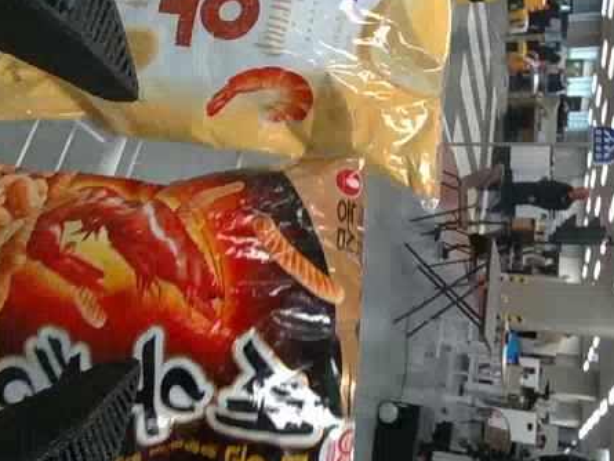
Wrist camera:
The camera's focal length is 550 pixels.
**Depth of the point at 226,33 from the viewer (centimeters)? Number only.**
25.7

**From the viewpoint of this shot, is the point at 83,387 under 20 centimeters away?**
Yes.

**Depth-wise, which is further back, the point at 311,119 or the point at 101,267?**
point at 311,119

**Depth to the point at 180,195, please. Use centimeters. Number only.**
24.4

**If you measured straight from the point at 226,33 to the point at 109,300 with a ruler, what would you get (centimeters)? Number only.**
13.1

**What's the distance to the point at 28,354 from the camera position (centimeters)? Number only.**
22.6

